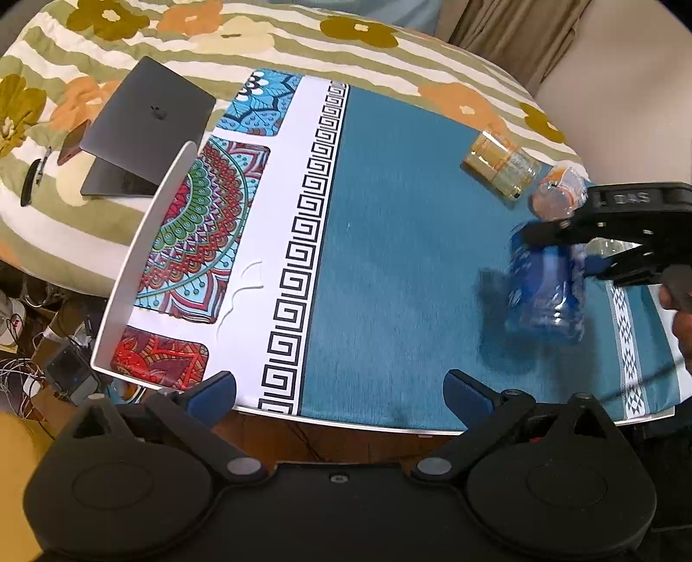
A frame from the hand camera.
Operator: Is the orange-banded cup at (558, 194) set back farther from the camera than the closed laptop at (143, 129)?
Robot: No
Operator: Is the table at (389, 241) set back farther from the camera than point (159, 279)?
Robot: Yes
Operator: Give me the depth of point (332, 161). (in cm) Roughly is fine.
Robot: I'd estimate 29 cm.
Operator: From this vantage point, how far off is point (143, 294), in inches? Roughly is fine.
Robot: The depth is 8 in.
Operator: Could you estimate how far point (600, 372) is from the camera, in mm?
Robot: I'd say 278 mm.
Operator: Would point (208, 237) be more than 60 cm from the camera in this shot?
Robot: No
